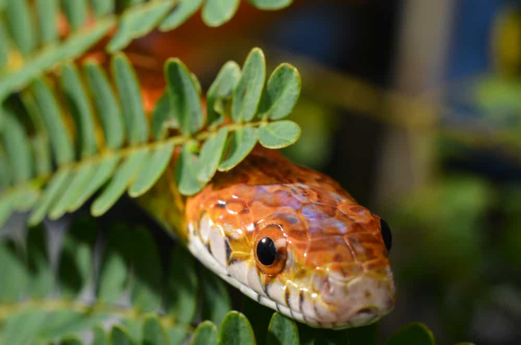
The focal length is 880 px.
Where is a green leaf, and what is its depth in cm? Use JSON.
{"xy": [79, 109], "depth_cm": 13.0}
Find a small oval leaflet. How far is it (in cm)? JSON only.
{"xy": [279, 134], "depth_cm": 10.4}
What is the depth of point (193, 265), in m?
0.116
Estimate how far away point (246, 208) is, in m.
0.111
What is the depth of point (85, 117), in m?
0.130
